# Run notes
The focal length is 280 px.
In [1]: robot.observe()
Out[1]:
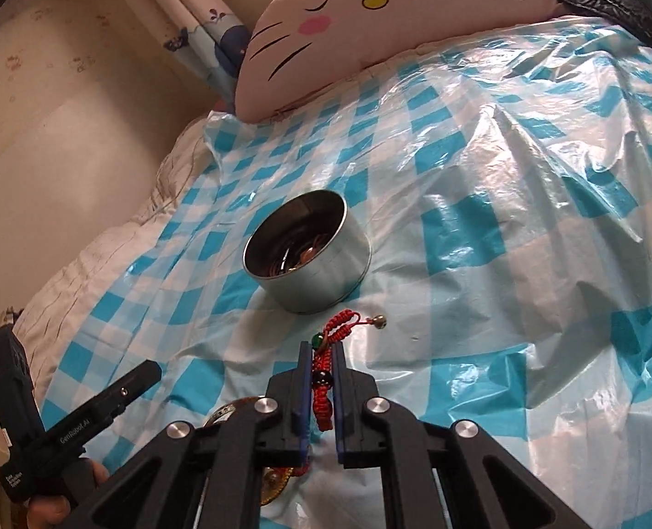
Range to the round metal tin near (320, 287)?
8 inches

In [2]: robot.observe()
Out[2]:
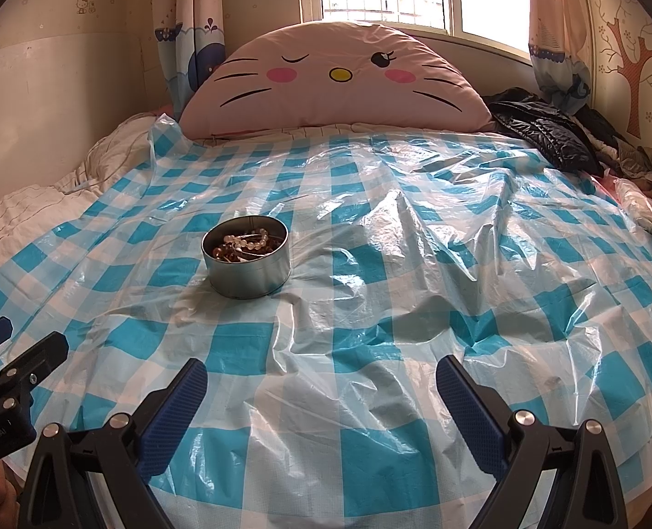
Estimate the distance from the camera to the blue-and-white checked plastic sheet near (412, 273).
11 inches

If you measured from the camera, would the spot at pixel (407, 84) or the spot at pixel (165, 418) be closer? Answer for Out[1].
The spot at pixel (165, 418)

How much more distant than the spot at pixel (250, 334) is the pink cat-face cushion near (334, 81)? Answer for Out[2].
21 inches

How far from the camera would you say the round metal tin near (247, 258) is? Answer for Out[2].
12 inches

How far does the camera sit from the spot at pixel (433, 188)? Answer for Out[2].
20 inches

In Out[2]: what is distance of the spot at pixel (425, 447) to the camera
5 inches

